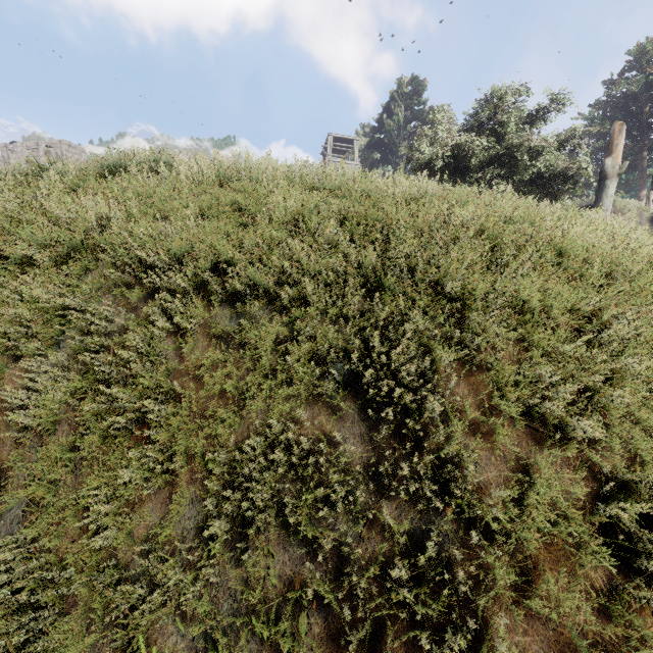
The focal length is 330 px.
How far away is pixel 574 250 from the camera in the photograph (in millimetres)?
2043

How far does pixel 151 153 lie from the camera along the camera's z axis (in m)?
3.06

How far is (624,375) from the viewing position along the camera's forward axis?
167 cm

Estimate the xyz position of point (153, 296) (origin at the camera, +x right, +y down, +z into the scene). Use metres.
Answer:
(-1.21, -0.21, 2.28)

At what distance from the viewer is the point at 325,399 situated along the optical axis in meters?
1.85

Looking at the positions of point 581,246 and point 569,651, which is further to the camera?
point 581,246

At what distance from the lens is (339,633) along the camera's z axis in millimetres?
1385

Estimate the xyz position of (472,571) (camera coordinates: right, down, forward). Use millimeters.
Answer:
(575, 963, 1281)

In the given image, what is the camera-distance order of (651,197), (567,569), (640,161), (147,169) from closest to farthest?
1. (567,569)
2. (147,169)
3. (651,197)
4. (640,161)

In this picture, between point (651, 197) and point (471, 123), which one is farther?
point (651, 197)

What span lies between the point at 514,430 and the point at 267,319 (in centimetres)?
151

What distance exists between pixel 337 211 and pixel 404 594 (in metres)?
2.17

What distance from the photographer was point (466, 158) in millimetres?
11898

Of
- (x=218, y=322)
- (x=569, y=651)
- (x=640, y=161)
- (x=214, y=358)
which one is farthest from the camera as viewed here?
(x=640, y=161)

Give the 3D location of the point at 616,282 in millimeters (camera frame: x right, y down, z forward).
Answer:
(1766, -270, 1986)

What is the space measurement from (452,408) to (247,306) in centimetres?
130

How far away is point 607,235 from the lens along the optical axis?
245 centimetres

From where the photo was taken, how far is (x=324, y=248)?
6.89 ft

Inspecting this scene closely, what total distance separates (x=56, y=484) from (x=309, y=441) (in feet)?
4.76

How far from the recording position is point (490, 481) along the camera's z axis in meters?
1.60

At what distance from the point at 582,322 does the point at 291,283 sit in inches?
67.7

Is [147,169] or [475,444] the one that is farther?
[147,169]

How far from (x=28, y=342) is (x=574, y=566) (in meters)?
3.35
